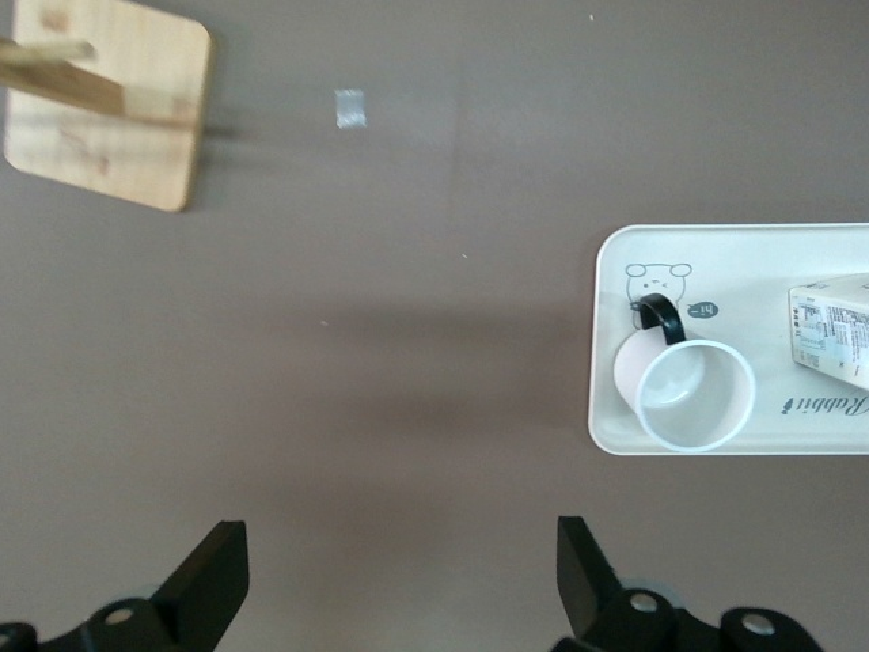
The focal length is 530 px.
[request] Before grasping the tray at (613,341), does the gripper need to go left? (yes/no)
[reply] no
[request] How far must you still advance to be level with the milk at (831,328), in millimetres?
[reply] roughly 271 millimetres
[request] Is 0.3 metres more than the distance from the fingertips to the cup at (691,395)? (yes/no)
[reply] no
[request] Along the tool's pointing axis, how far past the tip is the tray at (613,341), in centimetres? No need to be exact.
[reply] roughly 32 centimetres
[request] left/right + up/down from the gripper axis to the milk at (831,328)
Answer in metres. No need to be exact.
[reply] right: 0.33 metres, then up: 0.04 metres
